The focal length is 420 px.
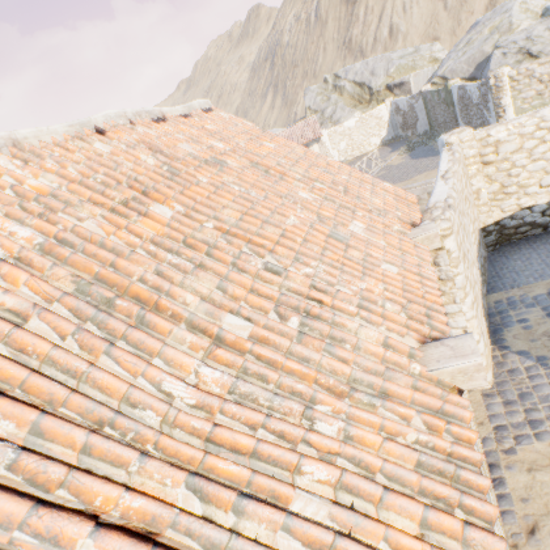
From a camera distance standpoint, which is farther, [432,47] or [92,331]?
[432,47]

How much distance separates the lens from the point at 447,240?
20.0 feet

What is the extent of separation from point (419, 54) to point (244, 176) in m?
40.1

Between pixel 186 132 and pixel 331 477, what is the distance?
17.4 ft

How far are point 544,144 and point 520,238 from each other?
2.35m

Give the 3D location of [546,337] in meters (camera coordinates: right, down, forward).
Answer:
(4.92, 1.15, 7.44)

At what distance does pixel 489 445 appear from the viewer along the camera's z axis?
5863 millimetres

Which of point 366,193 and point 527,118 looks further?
point 527,118

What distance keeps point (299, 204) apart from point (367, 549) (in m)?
4.16

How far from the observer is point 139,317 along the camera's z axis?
2473mm

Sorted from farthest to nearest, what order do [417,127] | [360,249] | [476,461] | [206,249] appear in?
1. [417,127]
2. [360,249]
3. [206,249]
4. [476,461]

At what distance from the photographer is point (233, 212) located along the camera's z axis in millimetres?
4283

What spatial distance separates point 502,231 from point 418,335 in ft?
30.8

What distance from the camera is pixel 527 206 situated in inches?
430

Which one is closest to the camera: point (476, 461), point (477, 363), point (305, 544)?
point (305, 544)

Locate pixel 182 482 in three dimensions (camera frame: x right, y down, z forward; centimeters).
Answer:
(-38, 87, 166)

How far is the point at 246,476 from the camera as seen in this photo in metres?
1.80

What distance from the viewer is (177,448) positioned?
1.81 meters

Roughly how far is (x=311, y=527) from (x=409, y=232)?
486 centimetres

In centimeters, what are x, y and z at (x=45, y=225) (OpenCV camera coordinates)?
(-156, -32, 292)

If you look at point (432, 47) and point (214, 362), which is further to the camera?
point (432, 47)

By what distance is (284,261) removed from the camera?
376 centimetres

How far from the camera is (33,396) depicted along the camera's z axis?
183 centimetres
